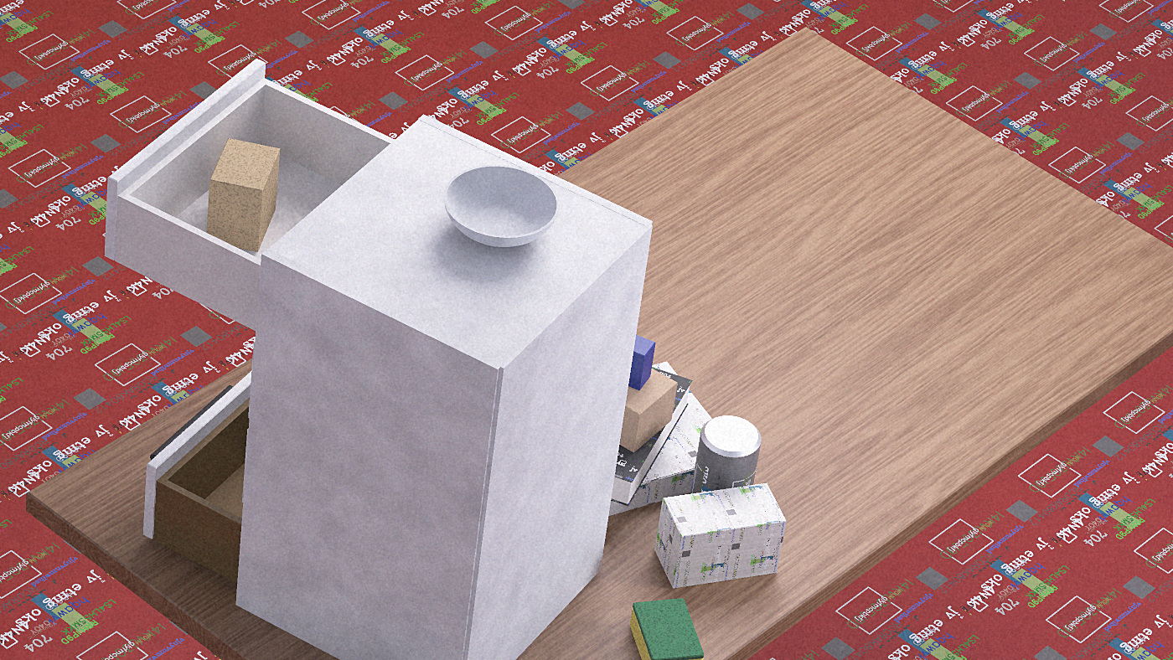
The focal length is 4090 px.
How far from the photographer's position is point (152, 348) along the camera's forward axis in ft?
19.59

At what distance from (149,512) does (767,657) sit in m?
1.49

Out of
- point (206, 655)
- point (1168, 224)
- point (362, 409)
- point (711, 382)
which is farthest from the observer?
point (1168, 224)

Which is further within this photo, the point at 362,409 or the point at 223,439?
the point at 223,439

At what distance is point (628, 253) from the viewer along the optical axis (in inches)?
160.44

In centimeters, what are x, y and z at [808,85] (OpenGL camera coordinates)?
(27.7, 30.5, -512.0)

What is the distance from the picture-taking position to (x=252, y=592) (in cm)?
428.2

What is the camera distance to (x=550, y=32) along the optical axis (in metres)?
6.67

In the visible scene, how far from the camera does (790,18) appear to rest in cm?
677.6

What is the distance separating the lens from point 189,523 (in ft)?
14.13

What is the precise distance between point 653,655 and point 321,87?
7.842 ft

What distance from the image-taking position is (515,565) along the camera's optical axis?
417.0 centimetres

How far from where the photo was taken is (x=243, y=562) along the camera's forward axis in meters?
4.26

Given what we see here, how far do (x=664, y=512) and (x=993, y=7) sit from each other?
2648 millimetres

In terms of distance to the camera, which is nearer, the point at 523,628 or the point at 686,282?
the point at 523,628

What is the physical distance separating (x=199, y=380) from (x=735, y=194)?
126.1 centimetres

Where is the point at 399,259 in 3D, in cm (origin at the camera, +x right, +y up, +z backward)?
(-18.4, 6.9, -401.8)
